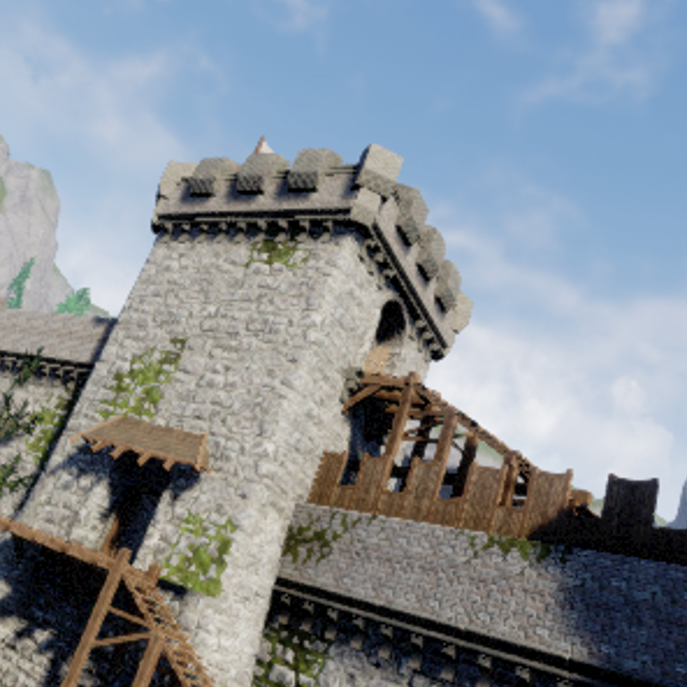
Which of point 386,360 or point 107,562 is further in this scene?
point 386,360

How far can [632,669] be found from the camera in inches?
687

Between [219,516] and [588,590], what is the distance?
10.8 meters

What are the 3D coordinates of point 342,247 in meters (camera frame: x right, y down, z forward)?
(-0.27, -3.58, 27.64)

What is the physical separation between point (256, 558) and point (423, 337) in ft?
46.2

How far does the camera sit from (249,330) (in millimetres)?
27232

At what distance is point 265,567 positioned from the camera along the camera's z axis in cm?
2325

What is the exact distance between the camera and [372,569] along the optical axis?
73.9ft

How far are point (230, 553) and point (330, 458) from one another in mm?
5380

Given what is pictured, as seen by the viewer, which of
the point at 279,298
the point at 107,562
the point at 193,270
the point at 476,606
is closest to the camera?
the point at 476,606

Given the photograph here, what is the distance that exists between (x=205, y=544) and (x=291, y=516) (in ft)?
11.0

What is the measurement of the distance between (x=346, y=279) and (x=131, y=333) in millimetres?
9267

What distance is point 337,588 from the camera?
22900mm

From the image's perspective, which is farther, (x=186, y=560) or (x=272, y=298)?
(x=272, y=298)

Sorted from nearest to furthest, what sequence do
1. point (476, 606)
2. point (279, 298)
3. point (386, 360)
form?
point (476, 606) → point (279, 298) → point (386, 360)

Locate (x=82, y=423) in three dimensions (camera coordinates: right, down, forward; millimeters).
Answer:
(-10436, 3160, 28112)

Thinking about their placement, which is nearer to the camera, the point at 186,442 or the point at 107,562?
the point at 107,562

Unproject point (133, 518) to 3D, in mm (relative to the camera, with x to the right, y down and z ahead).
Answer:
(-8847, 7231, 29905)

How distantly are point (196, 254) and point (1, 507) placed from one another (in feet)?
47.6

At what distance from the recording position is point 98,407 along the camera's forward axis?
28.2m

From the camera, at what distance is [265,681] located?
76.4 feet

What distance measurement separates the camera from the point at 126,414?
27.5 m

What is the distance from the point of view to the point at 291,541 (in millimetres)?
24899
